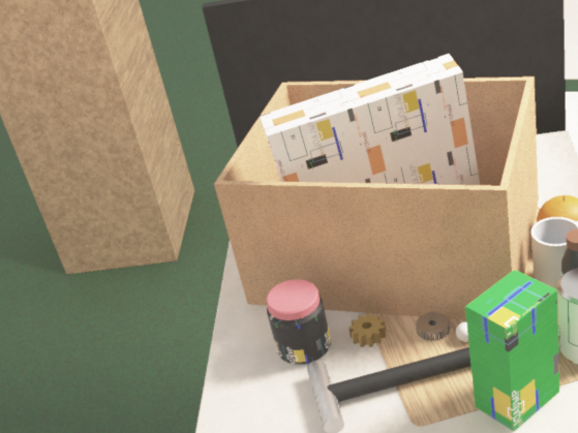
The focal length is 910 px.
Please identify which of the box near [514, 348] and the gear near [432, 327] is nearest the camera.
box
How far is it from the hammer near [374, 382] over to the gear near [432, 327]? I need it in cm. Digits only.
13.2
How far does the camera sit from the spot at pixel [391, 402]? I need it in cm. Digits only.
116.8
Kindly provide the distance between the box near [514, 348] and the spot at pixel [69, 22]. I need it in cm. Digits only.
202.1
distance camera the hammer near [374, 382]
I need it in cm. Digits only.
117.1
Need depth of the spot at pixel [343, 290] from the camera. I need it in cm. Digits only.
130.8
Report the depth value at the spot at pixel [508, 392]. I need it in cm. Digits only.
105.7
